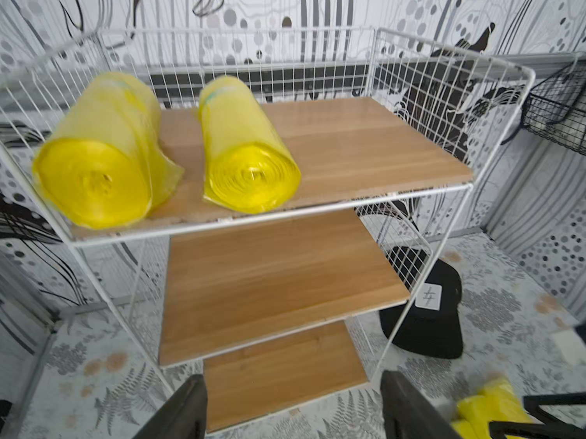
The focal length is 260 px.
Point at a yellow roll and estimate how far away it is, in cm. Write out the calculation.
Pixel: (254, 177)
Endpoints: (204, 147), (282, 141)
Span in the image = sqrt((282 - 204)^2 + (147 - 141)^2) = 78 px
Real span: about 4.9 cm
Depth = focal length * real span / span in the image = 260 * 4.9 / 78 = 16.3 cm
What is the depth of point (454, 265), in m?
0.692
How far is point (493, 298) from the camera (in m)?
0.622
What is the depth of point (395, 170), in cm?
21.9
